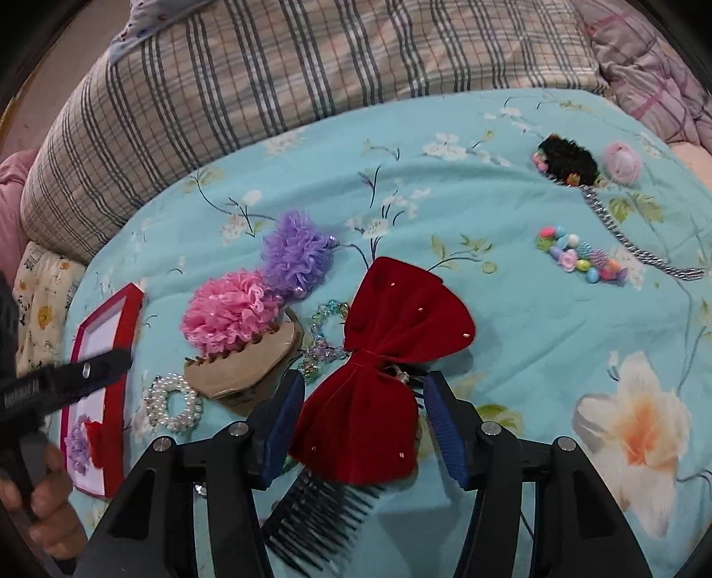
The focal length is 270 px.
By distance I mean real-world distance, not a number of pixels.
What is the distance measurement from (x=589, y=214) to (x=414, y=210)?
0.154 meters

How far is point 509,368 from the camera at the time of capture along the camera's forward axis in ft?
0.421

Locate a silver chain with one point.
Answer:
(609, 223)

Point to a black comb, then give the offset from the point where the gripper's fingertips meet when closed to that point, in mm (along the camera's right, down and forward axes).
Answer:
(320, 515), offset (-23, 75, -18)

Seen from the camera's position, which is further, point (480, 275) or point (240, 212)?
point (240, 212)

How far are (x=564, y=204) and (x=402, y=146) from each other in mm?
174

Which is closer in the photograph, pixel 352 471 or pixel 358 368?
pixel 352 471

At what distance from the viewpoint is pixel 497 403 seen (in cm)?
12.2

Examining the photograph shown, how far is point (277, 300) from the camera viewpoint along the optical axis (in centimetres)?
21.3

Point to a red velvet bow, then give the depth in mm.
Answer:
(387, 355), 138 mm

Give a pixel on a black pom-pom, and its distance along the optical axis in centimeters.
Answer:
(567, 160), 17.3 centimeters

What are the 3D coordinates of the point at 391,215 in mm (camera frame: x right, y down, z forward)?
(25, -75, 223)

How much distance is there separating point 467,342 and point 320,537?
0.418 ft

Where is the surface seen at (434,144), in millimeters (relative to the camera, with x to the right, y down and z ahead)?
(76, -167, 244)

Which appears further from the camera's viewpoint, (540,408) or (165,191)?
(165,191)

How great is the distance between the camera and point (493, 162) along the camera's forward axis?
0.209m

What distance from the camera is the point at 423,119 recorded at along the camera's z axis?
0.905ft

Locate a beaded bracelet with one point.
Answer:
[583,257]

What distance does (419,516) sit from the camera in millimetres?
103

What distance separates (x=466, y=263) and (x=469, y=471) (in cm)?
14.0

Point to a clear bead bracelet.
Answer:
[323,343]

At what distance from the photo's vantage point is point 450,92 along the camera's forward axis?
0.328 m

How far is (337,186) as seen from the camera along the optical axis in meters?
0.256
